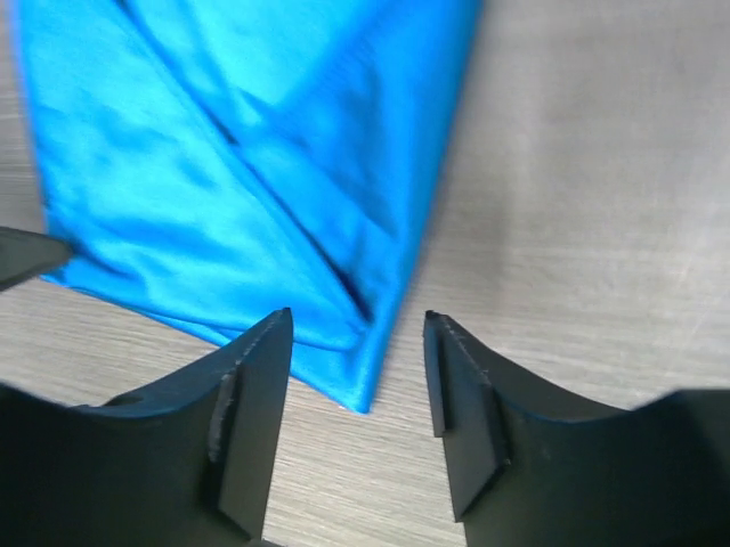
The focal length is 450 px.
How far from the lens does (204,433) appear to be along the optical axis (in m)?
0.074

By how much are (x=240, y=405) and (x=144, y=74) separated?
0.216m

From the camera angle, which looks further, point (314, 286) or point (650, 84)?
point (314, 286)

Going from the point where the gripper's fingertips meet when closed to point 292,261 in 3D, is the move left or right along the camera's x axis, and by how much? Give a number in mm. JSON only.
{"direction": "left", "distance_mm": 33}

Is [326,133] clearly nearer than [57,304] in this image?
Yes

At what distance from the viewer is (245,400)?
0.097 meters

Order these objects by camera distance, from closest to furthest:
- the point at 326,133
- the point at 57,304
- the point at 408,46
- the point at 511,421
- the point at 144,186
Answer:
the point at 511,421 < the point at 408,46 < the point at 326,133 < the point at 144,186 < the point at 57,304

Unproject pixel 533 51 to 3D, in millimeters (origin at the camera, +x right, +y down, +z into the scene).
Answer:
(64, -85, 170)

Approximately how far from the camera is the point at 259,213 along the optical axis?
0.222 m

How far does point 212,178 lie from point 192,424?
18.4 centimetres

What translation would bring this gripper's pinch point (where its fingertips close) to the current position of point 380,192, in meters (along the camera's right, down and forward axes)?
(0.009, -0.054, 0.047)

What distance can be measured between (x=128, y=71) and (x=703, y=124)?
0.267 metres

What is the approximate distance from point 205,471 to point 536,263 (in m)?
0.153

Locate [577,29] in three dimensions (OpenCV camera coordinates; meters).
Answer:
(0.078, -0.090, 0.163)

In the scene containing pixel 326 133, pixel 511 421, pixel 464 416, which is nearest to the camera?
pixel 511 421

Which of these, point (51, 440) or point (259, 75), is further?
point (259, 75)

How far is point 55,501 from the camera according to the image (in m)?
0.045

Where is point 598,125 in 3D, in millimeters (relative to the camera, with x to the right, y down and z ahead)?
(88, -56, 167)

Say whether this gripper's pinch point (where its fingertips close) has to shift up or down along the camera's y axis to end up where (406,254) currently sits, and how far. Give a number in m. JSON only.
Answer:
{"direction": "up", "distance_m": 0.026}

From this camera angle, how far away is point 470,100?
0.182m

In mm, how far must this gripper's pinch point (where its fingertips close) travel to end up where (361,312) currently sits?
62

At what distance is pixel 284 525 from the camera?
0.273 metres

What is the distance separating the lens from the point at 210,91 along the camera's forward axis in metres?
0.223

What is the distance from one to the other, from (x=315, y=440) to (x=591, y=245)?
0.174m

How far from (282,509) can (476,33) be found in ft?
0.902

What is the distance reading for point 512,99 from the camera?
0.578 feet

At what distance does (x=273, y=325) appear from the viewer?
12.9 centimetres
